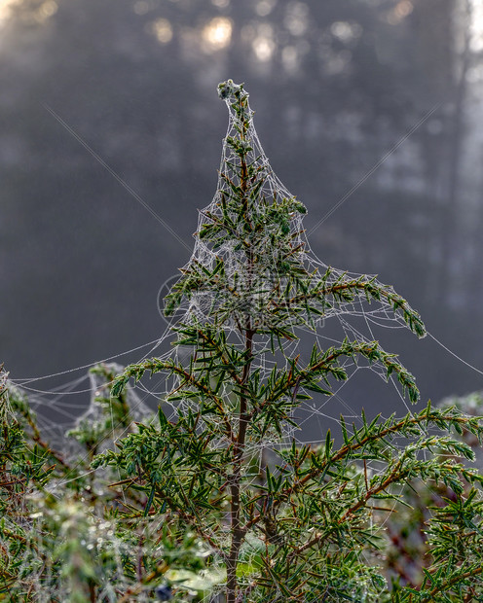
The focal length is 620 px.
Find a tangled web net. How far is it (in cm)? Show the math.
Position in the image: (273, 273)
Endpoints: (220, 87), (340, 399)
Apparent size = sqrt((340 - 220)**2 + (399 - 87)**2) = 334 px
Physical size ~ 25.0 cm
Depth = focal length * physical size / apparent size = 620 * 25.0 / 334 = 46.4 cm
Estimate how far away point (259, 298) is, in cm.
45.6
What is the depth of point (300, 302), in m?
0.453
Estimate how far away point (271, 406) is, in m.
0.450
